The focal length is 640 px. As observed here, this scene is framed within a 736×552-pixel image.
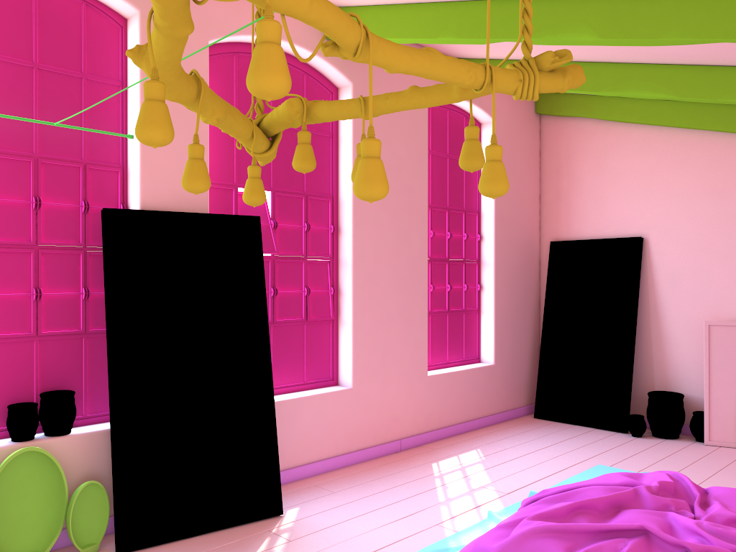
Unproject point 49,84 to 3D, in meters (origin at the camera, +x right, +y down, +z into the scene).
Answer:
(-2.12, -1.32, 4.23)

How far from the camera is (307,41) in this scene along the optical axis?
5507mm

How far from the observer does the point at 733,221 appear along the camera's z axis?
21.9 feet

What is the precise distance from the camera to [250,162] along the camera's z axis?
17.6 feet

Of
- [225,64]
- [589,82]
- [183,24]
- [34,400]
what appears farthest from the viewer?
[589,82]

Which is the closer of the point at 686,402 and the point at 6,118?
the point at 6,118

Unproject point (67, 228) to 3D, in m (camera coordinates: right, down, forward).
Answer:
(-2.04, -0.37, 4.32)

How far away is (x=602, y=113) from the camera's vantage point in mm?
7538

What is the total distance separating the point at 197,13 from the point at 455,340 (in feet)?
14.4

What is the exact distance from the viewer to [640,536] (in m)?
3.16

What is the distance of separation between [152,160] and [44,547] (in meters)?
2.58

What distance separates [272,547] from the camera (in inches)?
161

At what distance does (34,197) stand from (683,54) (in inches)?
191

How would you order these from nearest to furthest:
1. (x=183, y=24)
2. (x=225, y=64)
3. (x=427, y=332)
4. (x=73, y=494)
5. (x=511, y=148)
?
(x=183, y=24) < (x=73, y=494) < (x=225, y=64) < (x=427, y=332) < (x=511, y=148)

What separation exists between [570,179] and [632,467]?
3.69 meters

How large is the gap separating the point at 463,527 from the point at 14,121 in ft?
13.2

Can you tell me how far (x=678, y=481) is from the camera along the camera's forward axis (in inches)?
161

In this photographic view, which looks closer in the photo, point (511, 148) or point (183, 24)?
point (183, 24)

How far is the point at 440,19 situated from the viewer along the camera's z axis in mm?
4738

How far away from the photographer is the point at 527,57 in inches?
90.1

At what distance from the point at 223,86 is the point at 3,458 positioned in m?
3.14

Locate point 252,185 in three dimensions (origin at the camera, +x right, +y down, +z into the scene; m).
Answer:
(-0.49, -0.42, 2.72)
